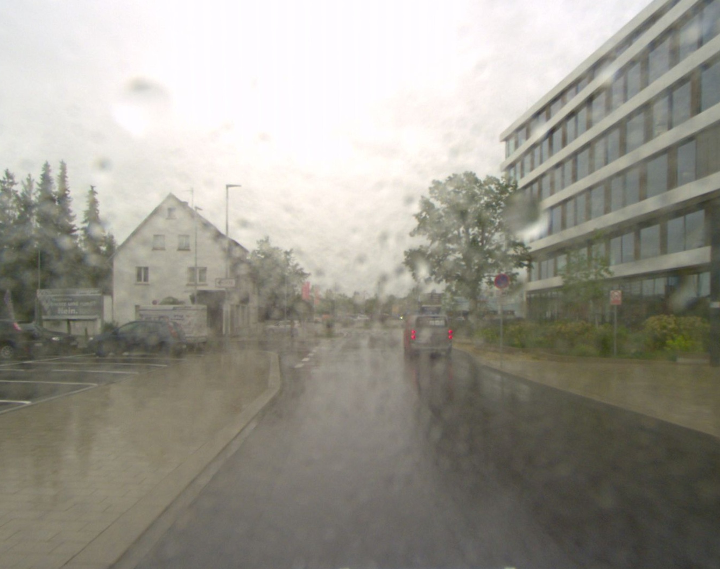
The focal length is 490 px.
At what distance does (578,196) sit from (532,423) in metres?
47.3

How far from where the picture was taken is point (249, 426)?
305 inches

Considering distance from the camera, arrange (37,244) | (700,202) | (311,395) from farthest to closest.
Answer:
(37,244) > (700,202) > (311,395)

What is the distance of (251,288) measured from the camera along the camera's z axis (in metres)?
49.5

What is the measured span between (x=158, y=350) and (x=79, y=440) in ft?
42.5

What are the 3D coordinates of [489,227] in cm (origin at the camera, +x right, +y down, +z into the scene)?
(1182, -507, 4599)

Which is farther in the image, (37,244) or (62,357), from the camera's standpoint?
(37,244)

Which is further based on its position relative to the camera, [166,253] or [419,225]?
[419,225]

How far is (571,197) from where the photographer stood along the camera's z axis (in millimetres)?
50322

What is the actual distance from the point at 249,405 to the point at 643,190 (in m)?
39.4

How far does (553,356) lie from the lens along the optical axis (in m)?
18.3

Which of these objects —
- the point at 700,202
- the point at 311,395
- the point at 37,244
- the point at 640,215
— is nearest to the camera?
the point at 311,395

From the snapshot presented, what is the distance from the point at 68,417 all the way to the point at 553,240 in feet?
173

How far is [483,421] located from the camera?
7.94m

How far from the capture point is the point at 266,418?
8664 mm

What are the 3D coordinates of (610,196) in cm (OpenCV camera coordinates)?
(2161, -747, 4392)

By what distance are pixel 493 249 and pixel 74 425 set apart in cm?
4256

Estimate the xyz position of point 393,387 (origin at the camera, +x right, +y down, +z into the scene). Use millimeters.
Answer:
(805, 2587, 12045)

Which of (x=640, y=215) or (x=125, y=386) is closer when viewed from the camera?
(x=125, y=386)

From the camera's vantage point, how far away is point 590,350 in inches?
680

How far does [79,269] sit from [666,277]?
48.2m

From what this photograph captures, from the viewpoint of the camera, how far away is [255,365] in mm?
18139

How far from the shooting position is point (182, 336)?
63.3 feet
